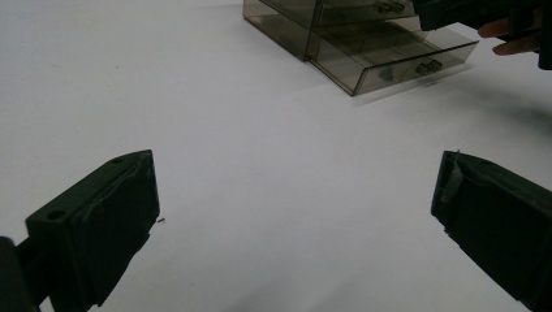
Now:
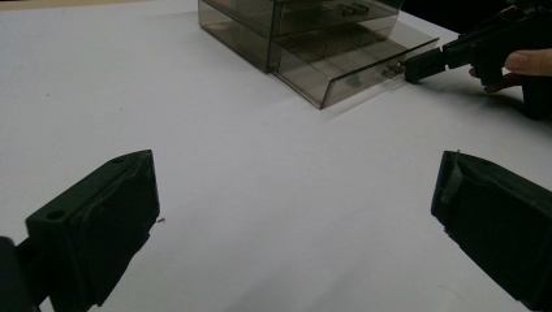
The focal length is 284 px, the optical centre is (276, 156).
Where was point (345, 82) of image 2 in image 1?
[378, 75]
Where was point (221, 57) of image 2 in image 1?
[263, 46]
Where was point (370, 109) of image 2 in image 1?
[401, 101]
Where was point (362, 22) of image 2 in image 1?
[398, 21]
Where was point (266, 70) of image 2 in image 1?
[304, 59]
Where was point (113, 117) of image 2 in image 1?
[167, 88]
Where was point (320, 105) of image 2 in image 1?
[353, 93]
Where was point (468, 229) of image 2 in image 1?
on the gripper
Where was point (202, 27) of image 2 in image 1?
[245, 19]
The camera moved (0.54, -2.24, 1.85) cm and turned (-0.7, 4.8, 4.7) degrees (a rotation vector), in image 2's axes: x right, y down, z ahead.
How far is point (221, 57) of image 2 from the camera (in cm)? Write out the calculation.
In image 1: (263, 46)
Lens distortion: small
Corrected for the turn = (263, 46) rotated by (0.7, -4.8, -4.7) degrees = (230, 43)
Parallax in y = 43 - 57 = -14 px
Pixels from centre = 43 - 156 = -113 px
Depth = (focal length * move down - pixels from centre * move ahead) / parallax = (284 * (-2.24) - (-113) * 1.85) / (-14) = (-636.16 - (-209.05)) / (-14) = -427.11 / (-14) = 30.5 cm
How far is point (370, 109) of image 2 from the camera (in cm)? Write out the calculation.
In image 1: (401, 101)
Lens distortion: small
Corrected for the turn = (401, 101) rotated by (0.7, -4.8, -4.7) degrees = (369, 90)
Parallax in y = 90 - 109 = -19 px
Pixels from centre = 90 - 156 = -66 px
Depth = (focal length * move down - pixels from centre * move ahead) / parallax = (284 * (-2.24) - (-66) * 1.85) / (-19) = (-636.16 - (-122.1)) / (-19) = -514.06 / (-19) = 27.1 cm
